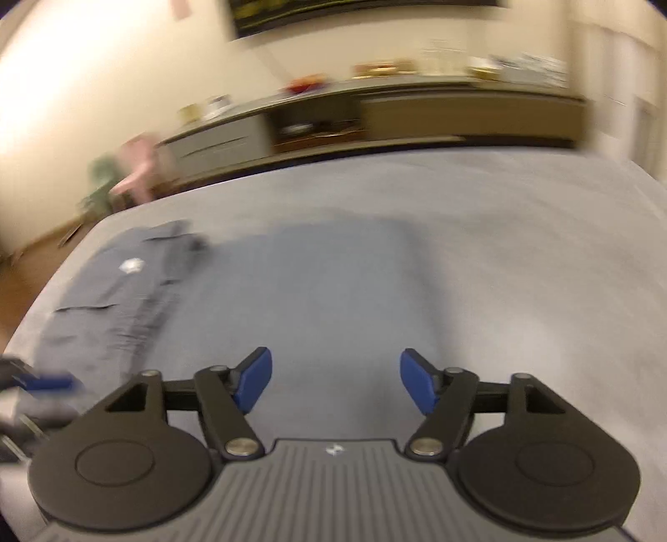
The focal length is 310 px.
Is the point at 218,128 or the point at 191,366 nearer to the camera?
the point at 191,366

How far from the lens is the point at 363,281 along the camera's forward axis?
309 mm

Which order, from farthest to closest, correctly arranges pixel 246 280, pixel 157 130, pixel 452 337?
pixel 157 130, pixel 246 280, pixel 452 337

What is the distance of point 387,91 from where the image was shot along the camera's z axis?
1.224 m

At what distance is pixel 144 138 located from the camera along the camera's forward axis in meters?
1.767

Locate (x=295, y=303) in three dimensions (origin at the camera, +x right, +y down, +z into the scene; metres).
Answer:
(-0.037, 0.016, 0.306)

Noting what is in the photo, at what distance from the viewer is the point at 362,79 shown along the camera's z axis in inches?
54.93

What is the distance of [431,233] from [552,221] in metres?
0.157

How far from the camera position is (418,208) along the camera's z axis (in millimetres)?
379

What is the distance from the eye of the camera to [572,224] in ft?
0.960

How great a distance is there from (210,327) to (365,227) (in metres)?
0.213

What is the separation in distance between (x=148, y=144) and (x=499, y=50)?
2.332 meters

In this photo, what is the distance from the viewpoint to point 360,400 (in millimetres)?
221

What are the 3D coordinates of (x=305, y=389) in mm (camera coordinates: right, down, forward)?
(-22, 80, 236)

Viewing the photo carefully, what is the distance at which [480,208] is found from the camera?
35.2cm

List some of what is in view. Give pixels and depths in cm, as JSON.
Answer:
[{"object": "tabletop", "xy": [521, 234], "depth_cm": 30.3}]

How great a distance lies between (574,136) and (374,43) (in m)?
1.144

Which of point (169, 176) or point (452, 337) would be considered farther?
point (169, 176)
